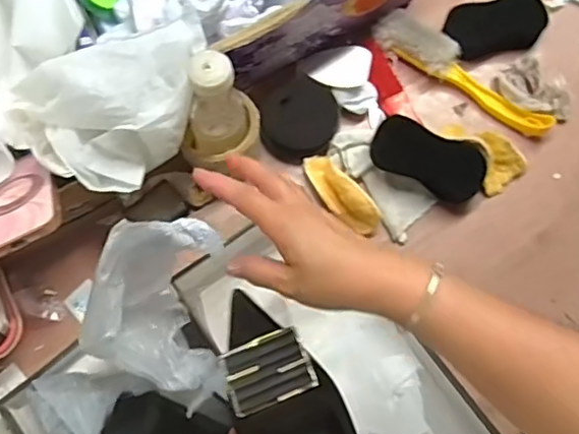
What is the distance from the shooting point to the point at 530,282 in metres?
0.653

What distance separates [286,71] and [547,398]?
47.5cm

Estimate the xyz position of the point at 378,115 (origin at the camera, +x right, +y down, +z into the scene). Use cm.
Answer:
(10.5, -12.3, 69.4)

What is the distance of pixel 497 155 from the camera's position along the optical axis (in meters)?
0.663

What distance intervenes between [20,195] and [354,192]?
32.8 centimetres

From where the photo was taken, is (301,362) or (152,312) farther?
(152,312)

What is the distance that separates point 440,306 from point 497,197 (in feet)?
1.073

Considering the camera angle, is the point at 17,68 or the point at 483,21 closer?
the point at 17,68

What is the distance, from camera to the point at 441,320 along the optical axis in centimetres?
39.4

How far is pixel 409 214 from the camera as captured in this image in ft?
2.168

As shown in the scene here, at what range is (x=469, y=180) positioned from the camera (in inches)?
25.78

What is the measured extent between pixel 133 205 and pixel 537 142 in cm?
46.6

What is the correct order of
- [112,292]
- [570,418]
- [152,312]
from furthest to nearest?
1. [152,312]
2. [112,292]
3. [570,418]

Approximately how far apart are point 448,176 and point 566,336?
31.2 centimetres

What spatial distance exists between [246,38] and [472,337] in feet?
1.134

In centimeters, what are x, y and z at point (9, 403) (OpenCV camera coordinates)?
(-26.8, 17.4, 58.9)

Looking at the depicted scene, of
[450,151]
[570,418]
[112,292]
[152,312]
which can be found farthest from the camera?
[450,151]

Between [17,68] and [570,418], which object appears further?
[17,68]

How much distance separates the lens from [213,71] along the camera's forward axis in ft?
1.660

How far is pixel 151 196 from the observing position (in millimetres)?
637

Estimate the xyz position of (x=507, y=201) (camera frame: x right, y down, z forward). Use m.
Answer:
(0.245, -0.021, 0.678)

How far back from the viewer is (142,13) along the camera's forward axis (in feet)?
1.835

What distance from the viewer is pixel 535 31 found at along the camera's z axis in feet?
2.338
